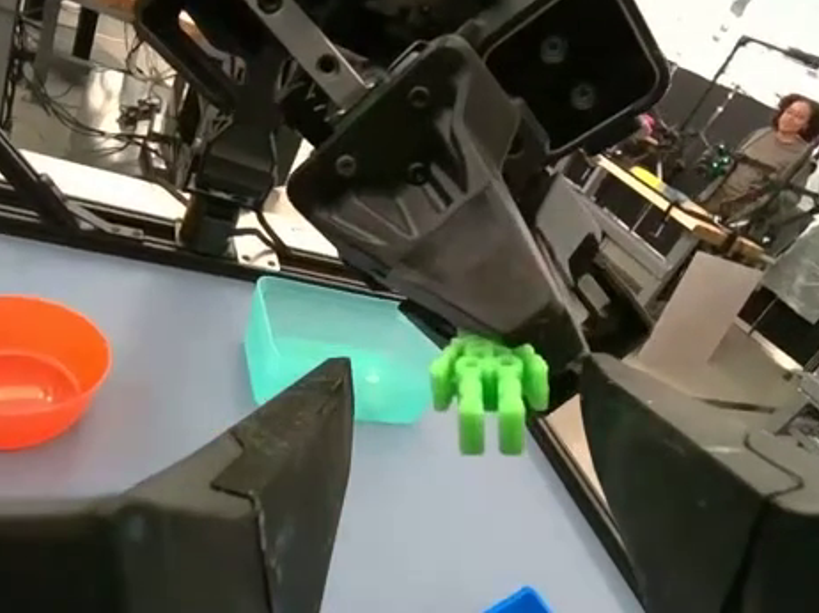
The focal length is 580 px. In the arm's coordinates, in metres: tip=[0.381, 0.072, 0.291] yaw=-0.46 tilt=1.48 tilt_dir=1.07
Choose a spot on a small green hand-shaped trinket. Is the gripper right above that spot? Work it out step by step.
Small green hand-shaped trinket: at (488, 378)
Spot straight below the gripper: (461, 390)
Offset right in the image ≈ 0.004 m
Offset up in the image ≈ 0.002 m
Image right, in the arm's axes = (cos(yaw), sin(yaw)) = (cos(-0.46), sin(-0.46)) = (0.896, -0.444)
Image up, in the arm's axes = (-sin(yaw), cos(yaw)) = (0.444, 0.896)
Move = offset right · image right + offset up · image up = 0.004 · (0.896, -0.444) + 0.002 · (0.444, 0.896) = (0.004, 0.000) m
Goal = tip + move = (0.381, 0.072) + (0.004, 0.000) = (0.385, 0.072) m
Length of the move = √(0.004² + 0.000²) = 0.004 m
Lined up (within 0.02 m)? 0.004 < 0.02, so yes
